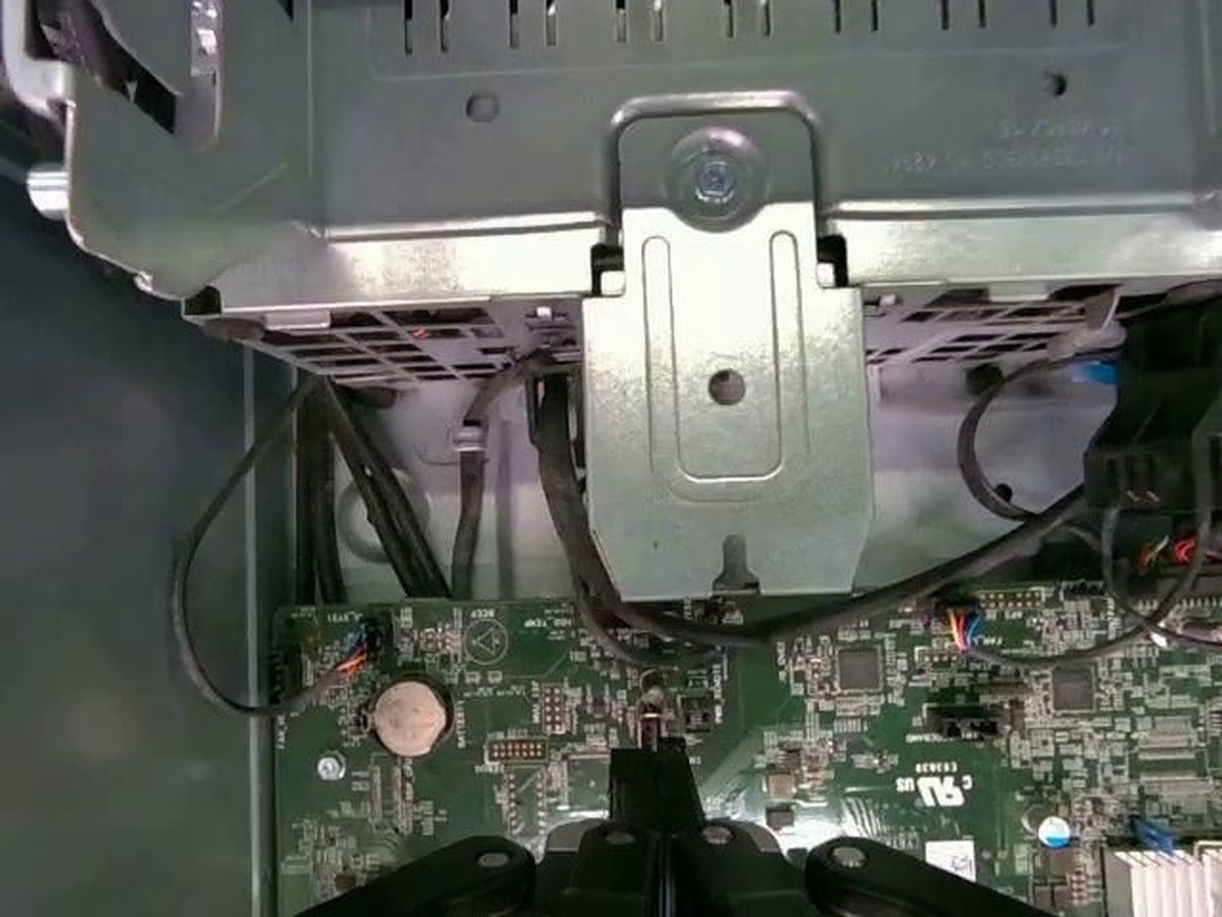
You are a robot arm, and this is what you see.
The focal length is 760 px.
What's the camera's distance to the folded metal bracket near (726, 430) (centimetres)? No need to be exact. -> ~13 cm
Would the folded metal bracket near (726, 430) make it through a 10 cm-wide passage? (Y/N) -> Y
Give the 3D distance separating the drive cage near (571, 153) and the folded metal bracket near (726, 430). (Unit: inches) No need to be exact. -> ~2 in
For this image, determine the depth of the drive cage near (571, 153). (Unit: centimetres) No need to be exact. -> ~13 cm
